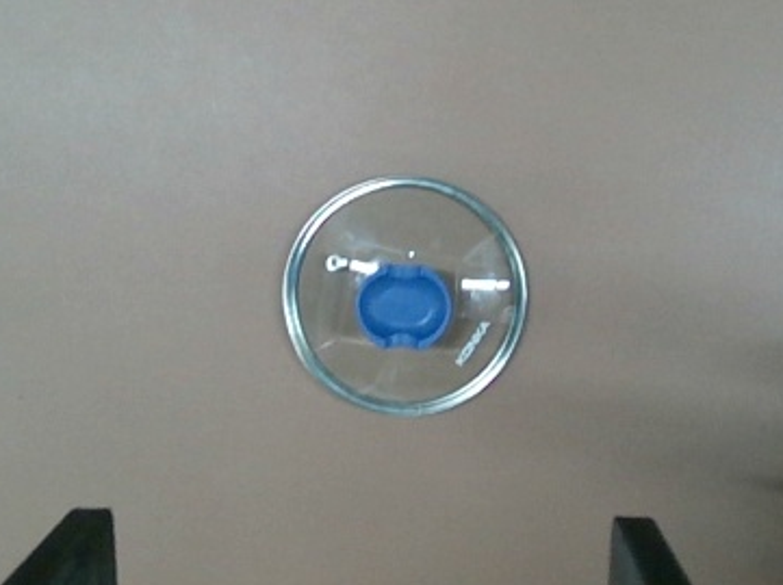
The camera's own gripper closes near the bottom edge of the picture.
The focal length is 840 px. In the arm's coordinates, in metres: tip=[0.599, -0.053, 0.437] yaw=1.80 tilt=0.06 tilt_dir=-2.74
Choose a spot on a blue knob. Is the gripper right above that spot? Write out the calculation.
Blue knob: at (402, 302)
Spot straight below the gripper: (408, 322)
Offset right in the picture ≈ -0.004 m
Offset up in the picture ≈ 0.013 m
Picture right, in the arm's axes = (cos(yaw), sin(yaw)) = (cos(1.80), sin(1.80)) = (-0.227, 0.974)
Picture up, in the arm's axes = (-sin(yaw), cos(yaw)) = (-0.974, -0.227)
Move = offset right × picture right + offset up × picture up = -0.004 × (-0.227, 0.974) + 0.013 × (-0.974, -0.227) = (-0.012, -0.007) m
Target = tip + move = (0.599, -0.053) + (-0.012, -0.007) = (0.587, -0.060) m
Length of the move = √((-0.012)² + (-0.007)²) = 0.014 m
Lined up (within 0.02 m)? 0.014 < 0.02, so yes
